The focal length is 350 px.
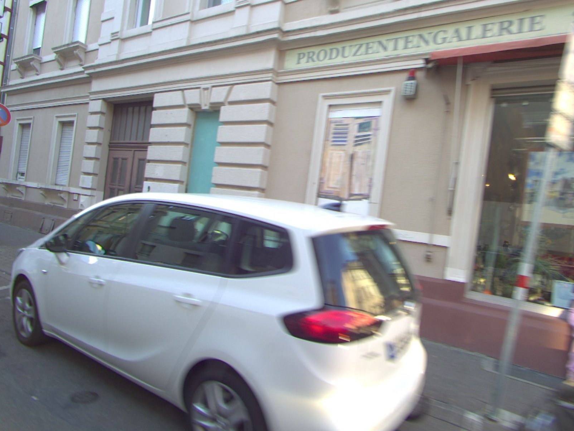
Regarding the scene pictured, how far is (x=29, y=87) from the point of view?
12674 mm

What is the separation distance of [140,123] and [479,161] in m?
8.21

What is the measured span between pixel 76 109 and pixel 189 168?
5452mm

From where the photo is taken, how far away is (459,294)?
4822 mm

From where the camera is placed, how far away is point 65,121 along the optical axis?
37.8 ft

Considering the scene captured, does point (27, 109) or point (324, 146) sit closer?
point (324, 146)

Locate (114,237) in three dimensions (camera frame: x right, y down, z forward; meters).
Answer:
(-1.46, 0.18, 3.09)

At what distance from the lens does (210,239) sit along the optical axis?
7.84 ft

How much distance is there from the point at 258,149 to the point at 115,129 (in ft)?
18.8

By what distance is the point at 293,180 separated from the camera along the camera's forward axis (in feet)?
21.5

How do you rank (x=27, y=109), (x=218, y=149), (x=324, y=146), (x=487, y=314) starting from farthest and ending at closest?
(x=27, y=109), (x=218, y=149), (x=324, y=146), (x=487, y=314)

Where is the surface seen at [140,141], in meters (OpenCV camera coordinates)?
(-3.80, -1.85, 9.51)

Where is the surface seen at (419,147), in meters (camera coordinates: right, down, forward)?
(2.04, -1.00, 5.36)

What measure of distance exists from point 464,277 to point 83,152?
34.0 ft

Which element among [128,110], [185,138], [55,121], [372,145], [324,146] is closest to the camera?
[372,145]

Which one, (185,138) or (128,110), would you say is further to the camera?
(128,110)

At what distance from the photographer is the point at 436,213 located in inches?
201

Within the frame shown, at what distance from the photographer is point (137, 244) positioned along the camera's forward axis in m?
2.83

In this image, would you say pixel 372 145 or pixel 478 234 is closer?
pixel 478 234

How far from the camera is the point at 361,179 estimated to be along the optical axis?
5.91 meters

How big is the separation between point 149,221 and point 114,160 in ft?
28.1

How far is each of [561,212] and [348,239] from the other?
14.5 feet

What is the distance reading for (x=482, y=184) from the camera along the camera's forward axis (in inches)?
200
